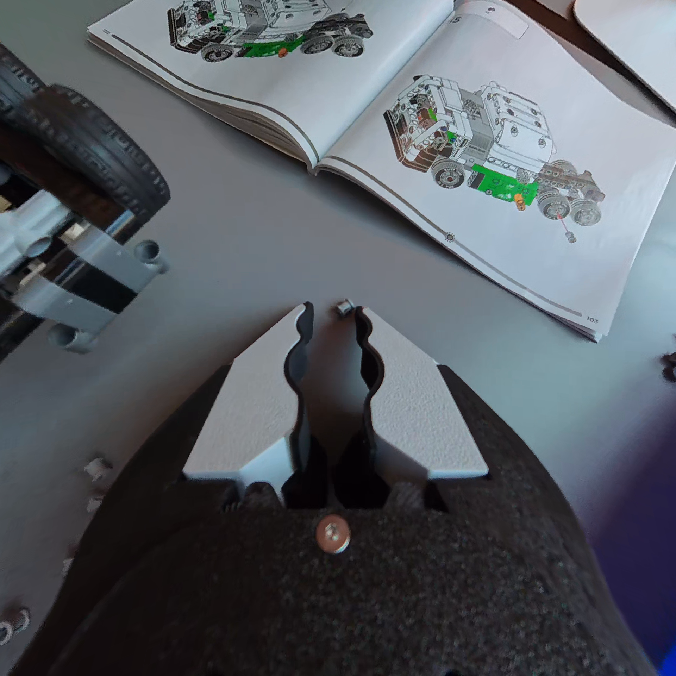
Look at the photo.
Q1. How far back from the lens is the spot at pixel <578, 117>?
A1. I'd say 190 mm.

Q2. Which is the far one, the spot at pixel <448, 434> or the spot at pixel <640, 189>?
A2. The farther one is the spot at pixel <640, 189>.

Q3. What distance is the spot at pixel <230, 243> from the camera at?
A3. I'd estimate 163 mm.

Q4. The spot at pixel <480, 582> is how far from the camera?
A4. It's 44 mm away.

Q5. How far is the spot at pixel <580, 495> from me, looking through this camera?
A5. The spot at pixel <580, 495> sits about 136 mm away.

